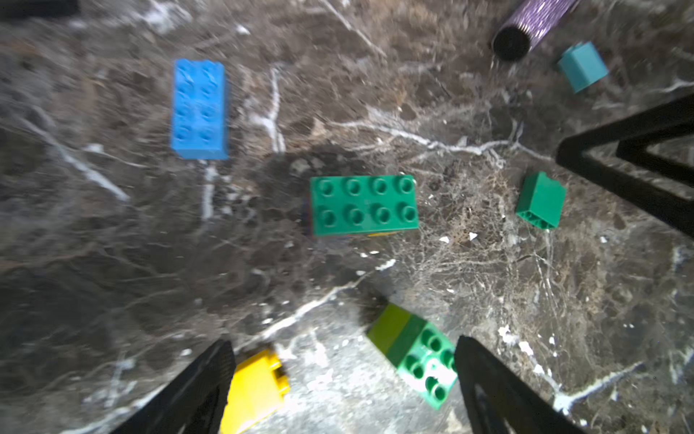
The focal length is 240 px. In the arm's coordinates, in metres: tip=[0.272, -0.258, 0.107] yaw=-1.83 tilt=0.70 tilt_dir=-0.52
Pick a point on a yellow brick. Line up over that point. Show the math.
Yellow brick: pixel (255, 386)
Going straight down, the gripper lands at: (315, 308)
Offset right in the picture ≈ -0.039 m
Offset up in the picture ≈ -0.041 m
Picture right, in the arm's axes = (cos(yaw), sin(yaw)) = (cos(-1.83), sin(-1.83)) = (-0.256, -0.967)
Picture up, in the arm's axes = (-sin(yaw), cos(yaw)) = (0.967, -0.256)
Move = offset right × picture right + offset up × picture up = -0.039 × (-0.256, -0.967) + (-0.041) × (0.967, -0.256) = (-0.030, 0.048) m
Target = tip + move = (0.272, -0.258) + (-0.030, 0.048) = (0.242, -0.210) m
Length of the move = √((-0.030)² + 0.048²) = 0.057 m
Lined up to begin with (within 0.02 m)? 0.057 ≥ 0.02, so no
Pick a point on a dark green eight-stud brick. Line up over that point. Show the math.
Dark green eight-stud brick: pixel (364, 204)
Going straight down, the gripper lands at: (315, 308)
Offset right in the picture ≈ 0.021 m
Offset up in the picture ≈ 0.062 m
Picture right, in the arm's axes = (cos(yaw), sin(yaw)) = (cos(-1.83), sin(-1.83)) = (-0.256, -0.967)
Picture up, in the arm's axes = (-sin(yaw), cos(yaw)) = (0.967, -0.256)
Move = offset right × picture right + offset up × picture up = 0.021 × (-0.256, -0.967) + 0.062 × (0.967, -0.256) = (0.055, -0.036) m
Target = tip + move = (0.272, -0.258) + (0.055, -0.036) = (0.327, -0.294) m
Length of the move = √(0.055² + (-0.036)²) = 0.066 m
Lined up to begin with (within 0.02 m)? 0.066 ≥ 0.02, so no
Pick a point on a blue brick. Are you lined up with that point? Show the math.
Blue brick: pixel (199, 108)
Going straight down, the gripper lands at: (315, 308)
Offset right in the picture ≈ -0.087 m
Offset up in the picture ≈ 0.131 m
Picture right, in the arm's axes = (cos(yaw), sin(yaw)) = (cos(-1.83), sin(-1.83)) = (-0.256, -0.967)
Picture up, in the arm's axes = (-sin(yaw), cos(yaw)) = (0.967, -0.256)
Move = offset right × picture right + offset up × picture up = -0.087 × (-0.256, -0.967) + 0.131 × (0.967, -0.256) = (0.149, 0.051) m
Target = tip + move = (0.272, -0.258) + (0.149, 0.051) = (0.421, -0.207) m
Length of the move = √(0.149² + 0.051²) = 0.157 m
Lined up (within 0.02 m)? 0.157 ≥ 0.02, so no
